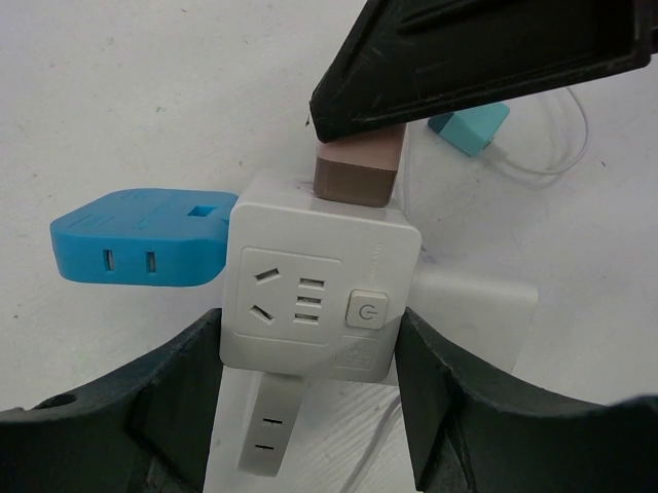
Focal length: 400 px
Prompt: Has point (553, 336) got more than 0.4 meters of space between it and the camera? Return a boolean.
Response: False

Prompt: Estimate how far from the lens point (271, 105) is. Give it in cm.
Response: It's 29.4 centimeters away.

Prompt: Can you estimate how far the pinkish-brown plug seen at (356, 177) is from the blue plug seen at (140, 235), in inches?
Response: Looks like 2.8 inches.

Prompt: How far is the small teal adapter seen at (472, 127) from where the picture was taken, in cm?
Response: I'd estimate 28.3 centimeters.

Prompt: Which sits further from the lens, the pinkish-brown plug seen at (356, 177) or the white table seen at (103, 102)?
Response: The white table, I'd say.

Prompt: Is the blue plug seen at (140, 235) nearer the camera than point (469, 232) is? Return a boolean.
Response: True

